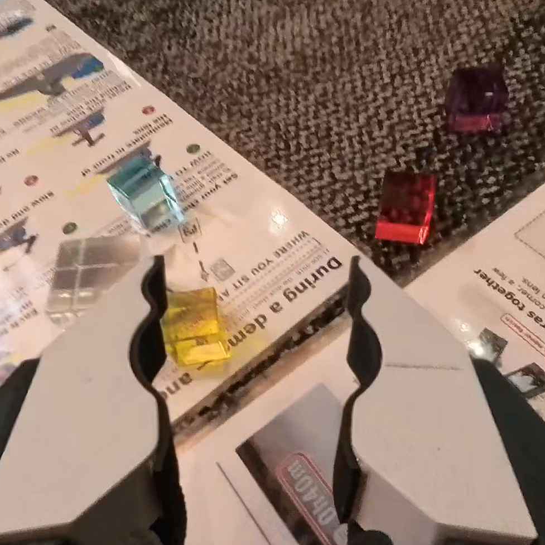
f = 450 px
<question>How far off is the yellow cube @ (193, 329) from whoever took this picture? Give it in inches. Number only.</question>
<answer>7.4</answer>
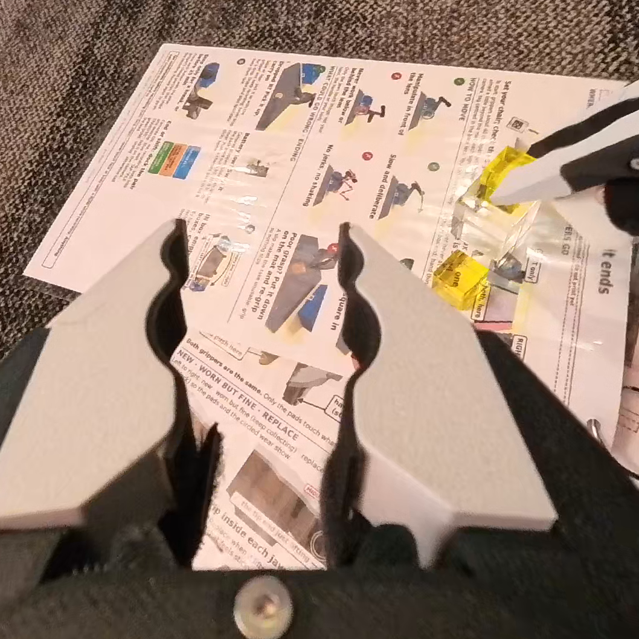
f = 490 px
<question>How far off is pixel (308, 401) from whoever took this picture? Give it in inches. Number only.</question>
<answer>12.7</answer>
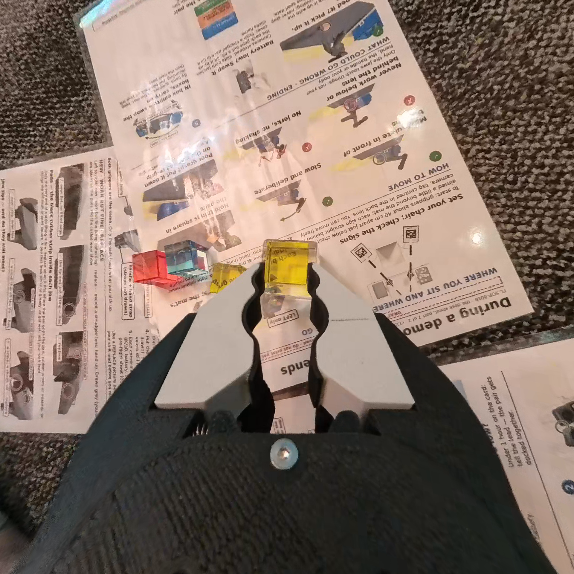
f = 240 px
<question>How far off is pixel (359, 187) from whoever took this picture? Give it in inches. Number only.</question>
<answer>7.8</answer>
